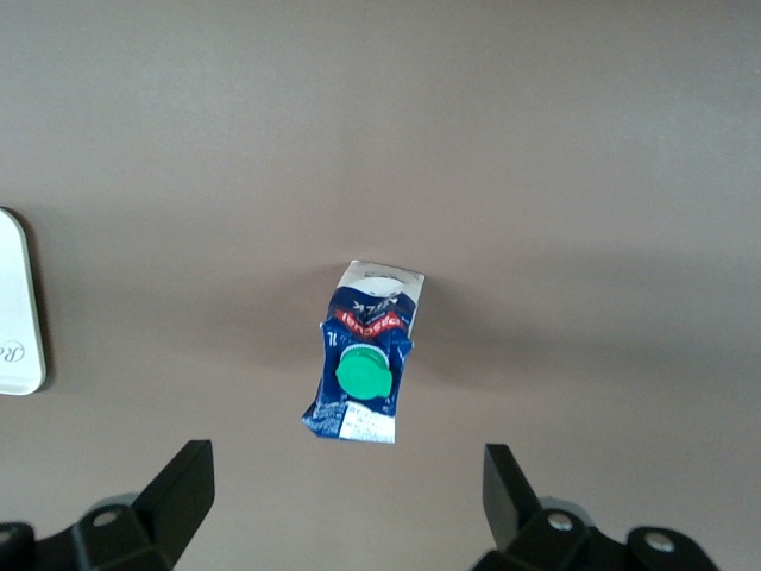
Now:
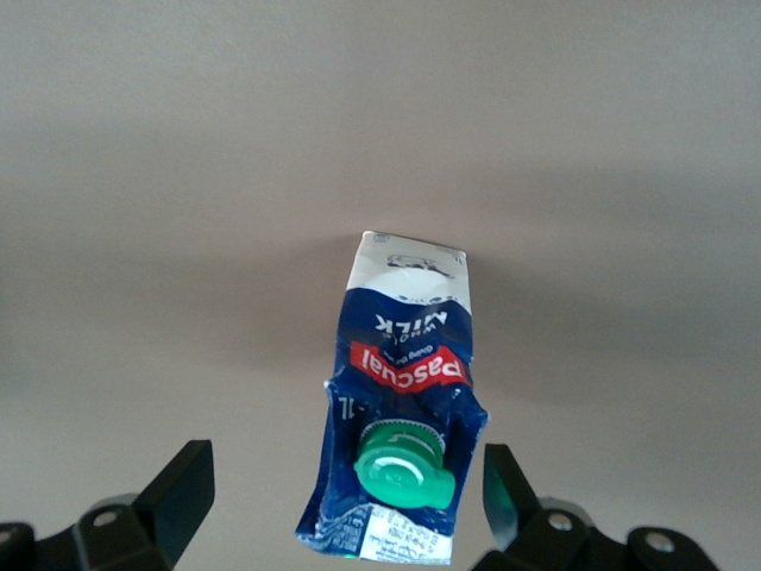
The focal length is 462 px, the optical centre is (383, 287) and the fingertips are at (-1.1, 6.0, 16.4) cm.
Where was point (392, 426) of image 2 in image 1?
[358, 348]
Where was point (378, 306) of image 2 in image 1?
[356, 296]
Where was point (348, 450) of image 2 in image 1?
[333, 365]
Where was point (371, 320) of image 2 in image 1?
[350, 303]
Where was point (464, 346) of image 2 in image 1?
[405, 315]
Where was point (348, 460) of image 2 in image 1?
[333, 370]
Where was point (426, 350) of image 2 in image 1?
[381, 315]
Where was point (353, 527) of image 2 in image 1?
[336, 419]
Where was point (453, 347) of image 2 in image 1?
[397, 313]
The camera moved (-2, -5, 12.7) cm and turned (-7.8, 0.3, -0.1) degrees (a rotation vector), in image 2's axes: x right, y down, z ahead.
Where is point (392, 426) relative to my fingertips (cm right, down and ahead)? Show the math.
In image 1: (358, 348)
Lens distortion: small
Without the rotation = (358, 348) rotated by (7.8, -0.3, 0.1) degrees = (356, 285)
Disparity in y = 285 − 426 = -141 px
Pixels from centre = 285 − 287 = -2 px
Depth = (focal length × move down − pixels from centre × move ahead) / disparity = (462 × (-5) − (-2) × 12.7) / (-141) = (-2310 − (-25.4)) / (-141) = -2284.6 / (-141) = 16.2 cm
Right of the camera = (x − centre x) × depth / focal length = (392 − 383) × 16.2 / 462 = 0.3 cm
Down from the camera = (y − centre y) × depth / focal length = (426 − 287) × 16.2 / 462 = 4.9 cm
From the fingertips = (right, down, depth) − fingertips = (0.3, 4.9, 16.2) − (-1.1, 6.0, 16.4) = (1.4, -1.1, -0.2) cm
Between the fingers? maybe
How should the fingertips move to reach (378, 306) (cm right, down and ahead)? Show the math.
In image 1: (356, 296)
Lens distortion: small
Without the rotation = (356, 296) rotated by (7.8, -0.3, 0.1) degrees = (353, 233)
Disparity in y = 233 − 306 = -73 px
Pixels from centre = 233 − 287 = -54 px
Depth = (focal length × move down − pixels from centre × move ahead) / disparity = (462 × (-5) − (-54) × 12.7) / (-73) = (-2310 − (-685.8)) / (-73) = -1624.2 / (-73) = 22.2 cm
Right of the camera = (x − centre x) × depth / focal length = (378 − 383) × 22.2 / 462 = -0.2 cm
Down from the camera = (y − centre y) × depth / focal length = (306 − 287) × 22.2 / 462 = 0.9 cm
From the fingertips = (right, down, depth) − fingertips = (-0.2, 0.9, 22.2) − (-1.1, 6.0, 16.4) = (0.9, -5.1, 5.8) cm
Between the fingers? no
